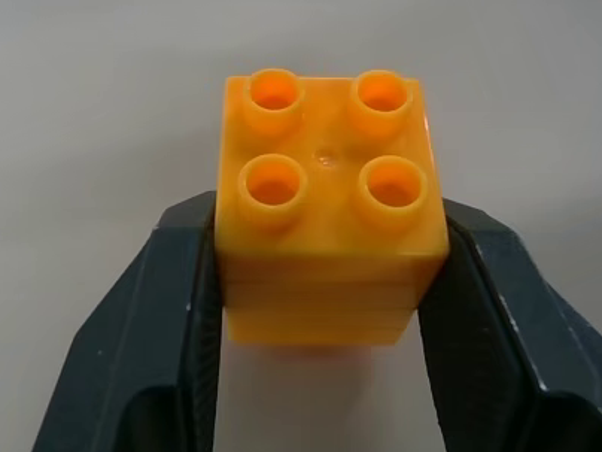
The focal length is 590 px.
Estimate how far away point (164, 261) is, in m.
0.073
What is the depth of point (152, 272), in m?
0.072
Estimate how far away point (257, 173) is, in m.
0.081
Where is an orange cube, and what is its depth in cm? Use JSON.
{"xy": [333, 228], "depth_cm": 8.0}
